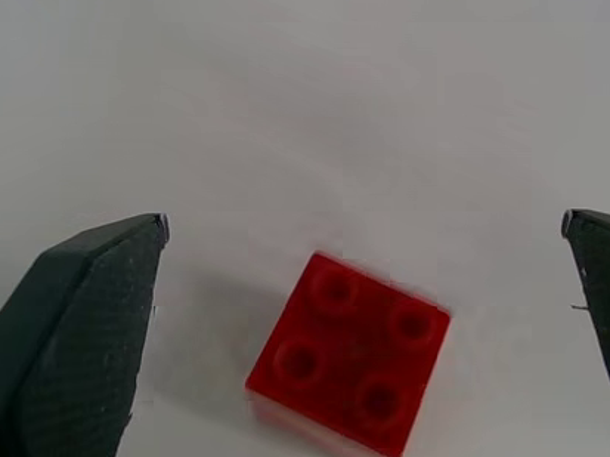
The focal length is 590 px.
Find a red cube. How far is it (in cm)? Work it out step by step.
Location: (350, 357)
Edge pixels: (312, 440), (391, 283)
Span in the image = sqrt((391 - 312)**2 + (440 - 283)**2) = 176 px
True span ~ 3.6 cm
Depth = focal length * true span / span in the image = 590 * 3.6 / 176 = 12.1 cm
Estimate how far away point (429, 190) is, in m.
0.160
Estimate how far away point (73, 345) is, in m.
0.067
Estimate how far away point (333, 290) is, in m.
0.121
